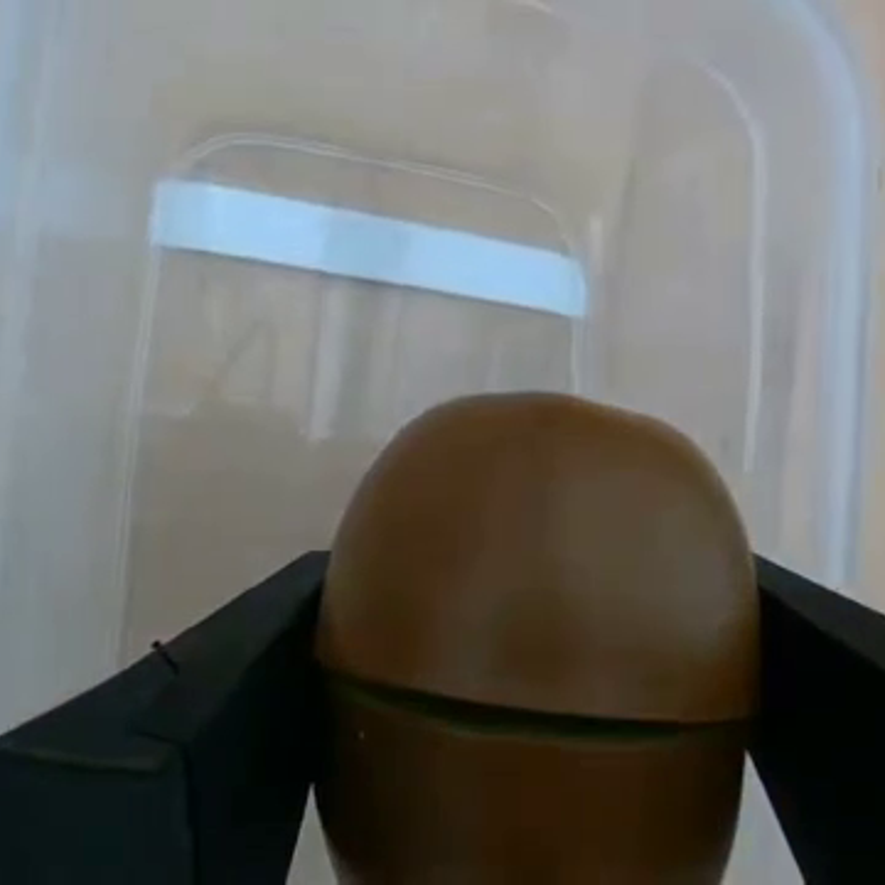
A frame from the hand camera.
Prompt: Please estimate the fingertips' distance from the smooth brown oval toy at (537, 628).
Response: 3.3cm.

